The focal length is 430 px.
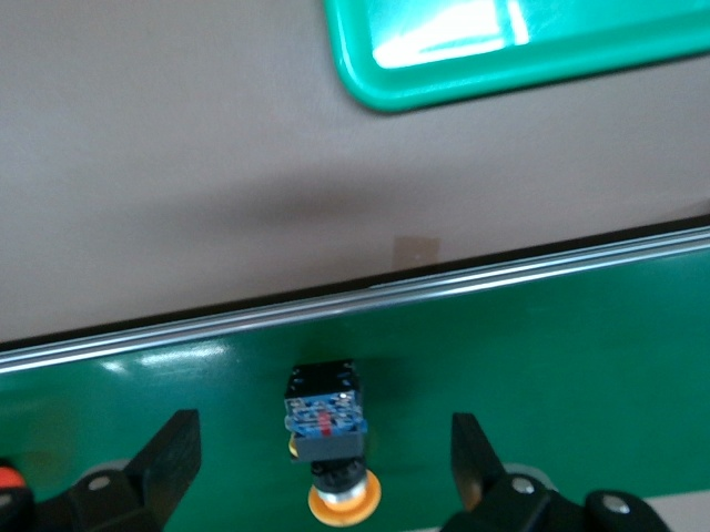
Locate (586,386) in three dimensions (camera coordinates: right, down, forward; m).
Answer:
(0.121, 0.063, 0.225)

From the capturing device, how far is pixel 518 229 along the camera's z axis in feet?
0.89

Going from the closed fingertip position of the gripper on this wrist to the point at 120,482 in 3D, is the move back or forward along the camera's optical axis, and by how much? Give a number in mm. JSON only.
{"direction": "back", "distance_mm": 57}

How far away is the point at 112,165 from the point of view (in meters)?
0.26

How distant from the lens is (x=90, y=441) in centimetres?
24.0

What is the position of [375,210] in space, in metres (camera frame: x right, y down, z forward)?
(0.011, -0.036, 0.269)

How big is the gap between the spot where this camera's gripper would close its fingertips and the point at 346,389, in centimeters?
3.5

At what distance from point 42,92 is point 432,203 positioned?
24.1 centimetres

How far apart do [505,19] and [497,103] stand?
0.04 m

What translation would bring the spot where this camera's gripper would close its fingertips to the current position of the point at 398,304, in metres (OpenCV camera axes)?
(0.031, -0.042, 0.050)

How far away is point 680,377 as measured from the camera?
0.22 m

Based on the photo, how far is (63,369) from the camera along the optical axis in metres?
0.23

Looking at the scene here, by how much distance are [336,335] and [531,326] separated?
0.10 m

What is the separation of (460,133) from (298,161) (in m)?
0.10

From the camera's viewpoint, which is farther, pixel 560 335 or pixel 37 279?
pixel 37 279

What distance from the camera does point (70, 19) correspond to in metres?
0.24

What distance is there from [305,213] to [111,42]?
146 mm

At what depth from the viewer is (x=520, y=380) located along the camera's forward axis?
0.23 metres

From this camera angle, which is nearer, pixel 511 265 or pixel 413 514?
pixel 511 265

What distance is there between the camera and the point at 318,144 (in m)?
0.26

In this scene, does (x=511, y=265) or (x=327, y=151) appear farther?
(x=327, y=151)

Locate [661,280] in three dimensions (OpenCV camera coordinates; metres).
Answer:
(0.148, 0.006, 0.207)

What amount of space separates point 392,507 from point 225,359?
0.13m

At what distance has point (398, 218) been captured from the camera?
0.27 metres

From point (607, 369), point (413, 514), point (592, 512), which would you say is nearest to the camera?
point (592, 512)

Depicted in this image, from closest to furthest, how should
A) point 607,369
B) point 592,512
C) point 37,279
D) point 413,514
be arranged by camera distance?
point 592,512 < point 607,369 < point 413,514 < point 37,279

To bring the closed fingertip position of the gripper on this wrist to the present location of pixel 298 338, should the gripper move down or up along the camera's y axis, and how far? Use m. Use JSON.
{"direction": "up", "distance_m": 0.023}
